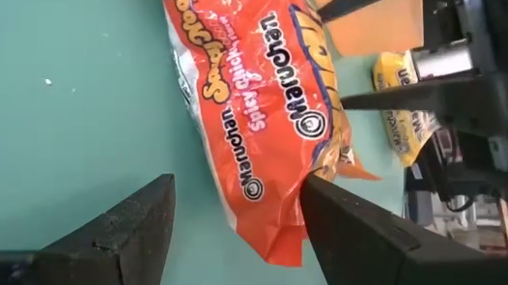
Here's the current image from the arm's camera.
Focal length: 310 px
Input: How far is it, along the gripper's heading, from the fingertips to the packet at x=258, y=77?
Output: 1.7 cm more.
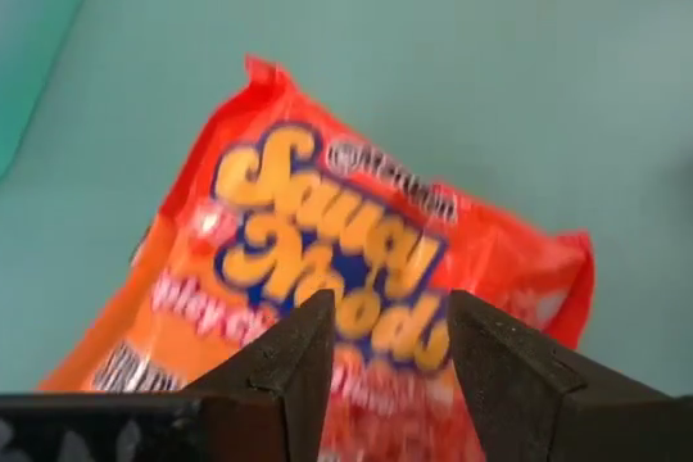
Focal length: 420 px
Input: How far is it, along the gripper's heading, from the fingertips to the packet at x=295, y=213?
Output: 1.9 cm more.
